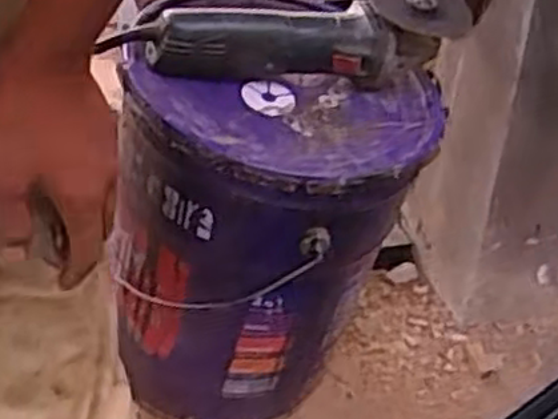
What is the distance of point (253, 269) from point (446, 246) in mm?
407

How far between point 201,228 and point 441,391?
1.353ft

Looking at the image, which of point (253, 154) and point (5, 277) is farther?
point (253, 154)

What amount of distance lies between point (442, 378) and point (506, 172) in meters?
0.251

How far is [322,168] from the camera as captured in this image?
2.369 ft

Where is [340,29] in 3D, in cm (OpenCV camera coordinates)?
(5.5, -16.2, 79.6)

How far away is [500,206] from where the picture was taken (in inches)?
39.63

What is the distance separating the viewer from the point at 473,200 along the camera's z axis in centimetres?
105.0

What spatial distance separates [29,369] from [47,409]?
0.041 metres

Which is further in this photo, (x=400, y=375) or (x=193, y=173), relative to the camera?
(x=400, y=375)

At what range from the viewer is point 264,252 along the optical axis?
2.562 feet

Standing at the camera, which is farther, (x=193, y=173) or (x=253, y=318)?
(x=253, y=318)

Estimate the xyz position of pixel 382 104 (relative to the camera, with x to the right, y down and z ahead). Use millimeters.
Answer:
(98, -99, 835)

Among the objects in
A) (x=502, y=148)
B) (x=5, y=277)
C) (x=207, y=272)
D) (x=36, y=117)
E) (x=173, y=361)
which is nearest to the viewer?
(x=36, y=117)

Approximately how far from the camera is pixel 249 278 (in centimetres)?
79.0

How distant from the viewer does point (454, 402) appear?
40.00 inches

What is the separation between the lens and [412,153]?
76.4 cm

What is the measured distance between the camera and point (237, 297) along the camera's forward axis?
0.798 metres

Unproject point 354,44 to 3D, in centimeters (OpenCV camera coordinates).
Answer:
(6.9, -14.9, 79.9)

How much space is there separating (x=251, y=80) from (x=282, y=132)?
0.068 m

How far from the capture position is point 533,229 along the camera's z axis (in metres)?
1.048

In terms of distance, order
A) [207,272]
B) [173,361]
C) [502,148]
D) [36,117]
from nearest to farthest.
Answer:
[36,117] → [207,272] → [173,361] → [502,148]

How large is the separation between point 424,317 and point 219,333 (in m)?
0.366
